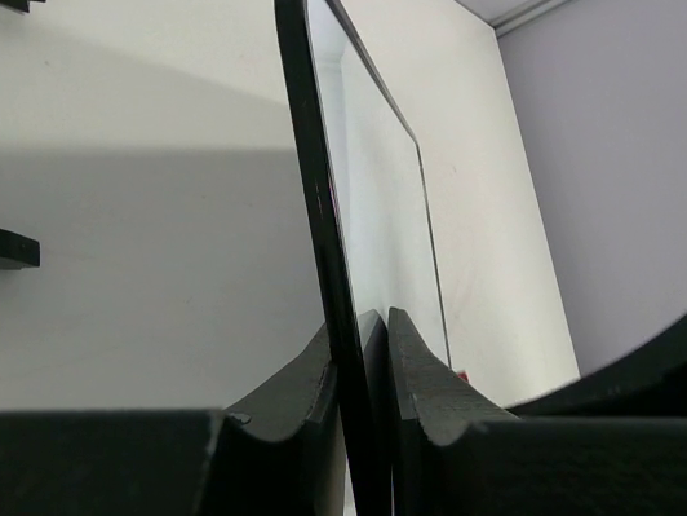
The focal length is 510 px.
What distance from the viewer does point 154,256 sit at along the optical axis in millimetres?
315

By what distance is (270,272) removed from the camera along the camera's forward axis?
0.378 meters

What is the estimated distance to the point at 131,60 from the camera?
0.336 metres

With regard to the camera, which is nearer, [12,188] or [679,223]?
[12,188]

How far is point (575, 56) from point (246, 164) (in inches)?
29.43

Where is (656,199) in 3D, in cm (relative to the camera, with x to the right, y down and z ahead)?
(51.8, -9.6, 80.3)

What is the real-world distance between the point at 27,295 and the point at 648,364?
11.01 inches

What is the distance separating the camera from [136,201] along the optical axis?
12.41 inches

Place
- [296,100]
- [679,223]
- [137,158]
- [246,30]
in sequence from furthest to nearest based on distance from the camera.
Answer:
[679,223] > [246,30] > [137,158] > [296,100]

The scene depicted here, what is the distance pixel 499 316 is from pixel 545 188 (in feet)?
1.229

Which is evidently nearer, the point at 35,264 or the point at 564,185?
the point at 35,264

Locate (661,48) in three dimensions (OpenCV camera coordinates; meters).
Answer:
(0.520, -0.342, 0.791)

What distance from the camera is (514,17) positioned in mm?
920

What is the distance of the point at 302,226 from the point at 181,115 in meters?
0.122

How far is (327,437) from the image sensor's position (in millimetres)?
80

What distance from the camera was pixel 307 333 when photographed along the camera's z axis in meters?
0.390

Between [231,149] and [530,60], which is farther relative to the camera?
[530,60]

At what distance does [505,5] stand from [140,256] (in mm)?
845

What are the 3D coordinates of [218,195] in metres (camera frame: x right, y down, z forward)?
(-0.087, -0.043, 0.361)

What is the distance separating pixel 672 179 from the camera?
78.8cm

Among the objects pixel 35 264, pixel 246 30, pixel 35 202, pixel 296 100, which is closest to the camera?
pixel 296 100

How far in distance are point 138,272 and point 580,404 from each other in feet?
0.811

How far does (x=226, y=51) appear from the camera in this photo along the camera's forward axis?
15.73 inches
